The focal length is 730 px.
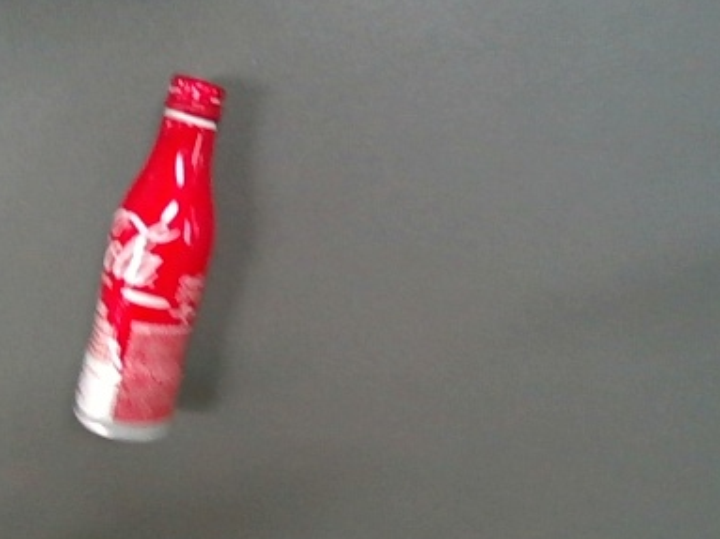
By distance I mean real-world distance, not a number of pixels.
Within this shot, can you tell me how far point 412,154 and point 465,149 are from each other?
29 mm

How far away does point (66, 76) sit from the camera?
37.7 cm

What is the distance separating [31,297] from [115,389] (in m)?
0.085

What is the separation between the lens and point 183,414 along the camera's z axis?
0.414 m

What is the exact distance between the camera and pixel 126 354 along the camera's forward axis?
35.5cm

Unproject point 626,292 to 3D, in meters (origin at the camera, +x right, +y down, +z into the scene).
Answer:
(0.151, 0.014, 0.429)

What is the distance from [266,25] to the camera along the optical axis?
0.384m

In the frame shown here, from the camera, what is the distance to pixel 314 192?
40.1 centimetres

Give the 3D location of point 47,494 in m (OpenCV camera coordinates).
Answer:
(-0.189, 0.137, 0.414)

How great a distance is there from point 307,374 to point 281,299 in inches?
1.86

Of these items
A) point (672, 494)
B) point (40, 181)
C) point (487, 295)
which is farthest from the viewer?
point (672, 494)

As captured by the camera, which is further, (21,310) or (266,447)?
(266,447)

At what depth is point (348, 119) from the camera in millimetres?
396

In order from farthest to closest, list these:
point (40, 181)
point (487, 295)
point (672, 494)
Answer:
point (672, 494), point (487, 295), point (40, 181)

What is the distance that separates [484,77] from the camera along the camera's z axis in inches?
15.77

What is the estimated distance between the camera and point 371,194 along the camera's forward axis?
0.404 meters

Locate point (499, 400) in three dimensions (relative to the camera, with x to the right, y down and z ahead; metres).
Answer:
(0.081, 0.078, 0.432)

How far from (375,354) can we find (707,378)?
19.9cm

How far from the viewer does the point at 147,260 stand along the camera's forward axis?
346mm

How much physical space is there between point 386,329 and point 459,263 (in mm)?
55

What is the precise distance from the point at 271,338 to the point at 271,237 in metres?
0.058

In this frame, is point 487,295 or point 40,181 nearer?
point 40,181

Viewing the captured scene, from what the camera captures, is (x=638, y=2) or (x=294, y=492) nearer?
(x=638, y=2)
